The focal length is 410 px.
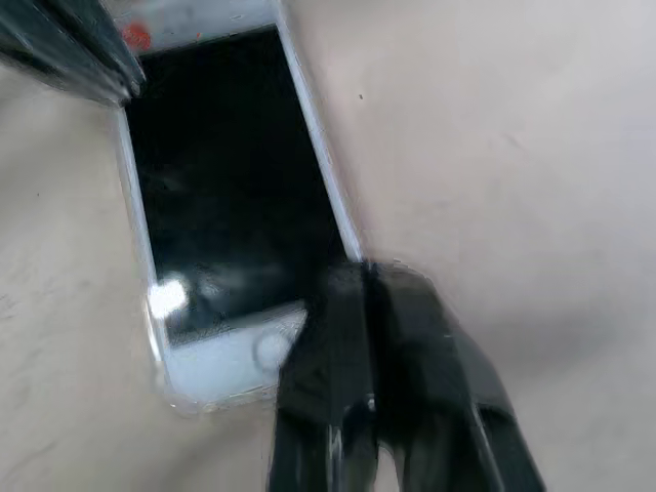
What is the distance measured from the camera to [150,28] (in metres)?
0.115

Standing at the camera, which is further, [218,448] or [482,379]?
[218,448]

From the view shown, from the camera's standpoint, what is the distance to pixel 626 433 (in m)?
0.088

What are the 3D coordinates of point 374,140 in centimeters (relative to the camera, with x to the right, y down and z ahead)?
(1.4, -2.9, 11.2)

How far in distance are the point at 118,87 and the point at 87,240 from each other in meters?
0.041

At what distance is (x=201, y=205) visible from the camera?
0.342 feet

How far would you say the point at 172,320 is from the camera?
97 mm

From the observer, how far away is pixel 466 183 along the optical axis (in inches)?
4.26

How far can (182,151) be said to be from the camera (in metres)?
0.109

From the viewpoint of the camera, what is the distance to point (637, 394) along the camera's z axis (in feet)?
0.299

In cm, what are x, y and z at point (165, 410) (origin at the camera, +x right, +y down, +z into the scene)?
(-3.8, 3.9, 9.6)

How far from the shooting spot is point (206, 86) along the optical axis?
11.1 centimetres

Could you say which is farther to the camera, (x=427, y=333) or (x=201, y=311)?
(x=201, y=311)

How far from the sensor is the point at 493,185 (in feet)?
0.354

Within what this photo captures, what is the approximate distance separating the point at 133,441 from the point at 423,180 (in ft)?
0.317

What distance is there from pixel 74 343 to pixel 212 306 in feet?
0.124

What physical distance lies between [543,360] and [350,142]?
73 millimetres

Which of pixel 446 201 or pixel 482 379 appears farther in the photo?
pixel 446 201

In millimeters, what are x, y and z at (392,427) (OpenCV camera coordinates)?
(11, 29, 64)

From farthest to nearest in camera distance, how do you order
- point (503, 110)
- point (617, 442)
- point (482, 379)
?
point (503, 110) → point (617, 442) → point (482, 379)

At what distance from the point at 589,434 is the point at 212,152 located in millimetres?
113

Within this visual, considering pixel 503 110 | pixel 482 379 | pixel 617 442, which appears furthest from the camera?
pixel 503 110

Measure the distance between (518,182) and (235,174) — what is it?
7.5 centimetres
